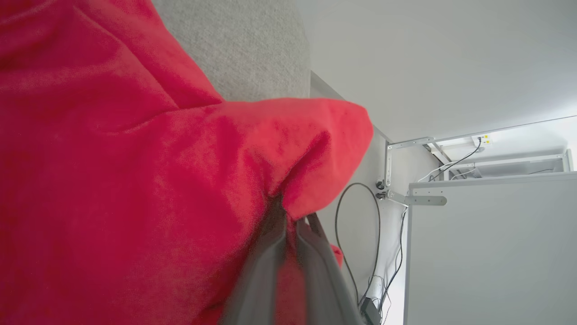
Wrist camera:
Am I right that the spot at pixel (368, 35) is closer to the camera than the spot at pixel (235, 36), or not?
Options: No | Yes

No

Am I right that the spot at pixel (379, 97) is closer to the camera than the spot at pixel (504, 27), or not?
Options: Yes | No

No

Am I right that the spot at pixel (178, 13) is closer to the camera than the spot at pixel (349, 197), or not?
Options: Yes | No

Yes

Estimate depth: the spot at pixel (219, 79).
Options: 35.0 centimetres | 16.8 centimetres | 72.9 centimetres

16.8 centimetres

